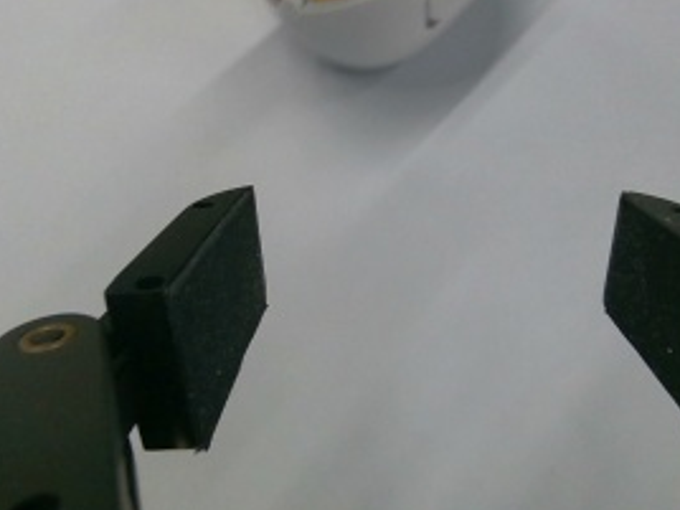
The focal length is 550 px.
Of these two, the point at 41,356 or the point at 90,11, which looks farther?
the point at 90,11

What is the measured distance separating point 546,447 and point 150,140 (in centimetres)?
19.8

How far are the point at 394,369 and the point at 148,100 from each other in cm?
16.0

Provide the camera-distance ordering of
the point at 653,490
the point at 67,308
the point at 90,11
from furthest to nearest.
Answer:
the point at 90,11, the point at 67,308, the point at 653,490

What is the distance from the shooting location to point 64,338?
0.08 metres

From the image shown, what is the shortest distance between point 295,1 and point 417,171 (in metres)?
0.08

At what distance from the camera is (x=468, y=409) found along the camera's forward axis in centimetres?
18.9

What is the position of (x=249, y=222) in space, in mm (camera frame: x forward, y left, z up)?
(106, 17, 6)

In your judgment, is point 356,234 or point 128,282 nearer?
point 128,282

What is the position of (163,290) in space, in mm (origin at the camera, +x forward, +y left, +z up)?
(74, 23, -5)

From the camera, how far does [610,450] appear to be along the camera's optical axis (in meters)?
0.18

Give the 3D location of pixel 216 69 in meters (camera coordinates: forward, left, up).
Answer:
(0.255, 0.055, 0.084)

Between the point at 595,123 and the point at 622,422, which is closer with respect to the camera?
the point at 622,422

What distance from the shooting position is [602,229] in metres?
0.21

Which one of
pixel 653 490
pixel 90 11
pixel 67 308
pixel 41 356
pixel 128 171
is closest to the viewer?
pixel 41 356

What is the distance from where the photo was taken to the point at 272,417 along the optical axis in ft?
0.64

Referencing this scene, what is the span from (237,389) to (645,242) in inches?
5.84

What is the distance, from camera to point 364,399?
0.19m

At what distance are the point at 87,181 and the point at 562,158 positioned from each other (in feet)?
0.65

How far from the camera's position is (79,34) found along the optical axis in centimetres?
26.8

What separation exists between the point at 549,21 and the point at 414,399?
0.19 m

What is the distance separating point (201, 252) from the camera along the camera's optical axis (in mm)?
85

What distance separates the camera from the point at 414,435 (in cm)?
18.8
